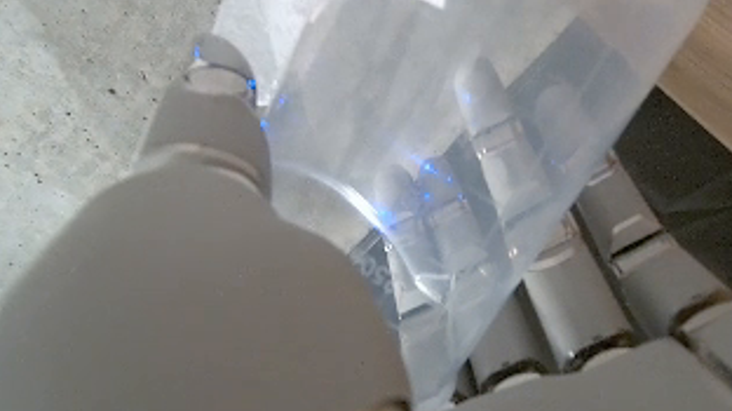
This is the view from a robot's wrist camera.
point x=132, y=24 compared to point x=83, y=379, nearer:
point x=83, y=379
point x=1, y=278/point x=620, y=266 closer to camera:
point x=620, y=266
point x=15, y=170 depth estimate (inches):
34.7
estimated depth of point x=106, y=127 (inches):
34.0
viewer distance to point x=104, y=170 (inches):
35.4
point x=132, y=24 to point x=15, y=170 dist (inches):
11.5
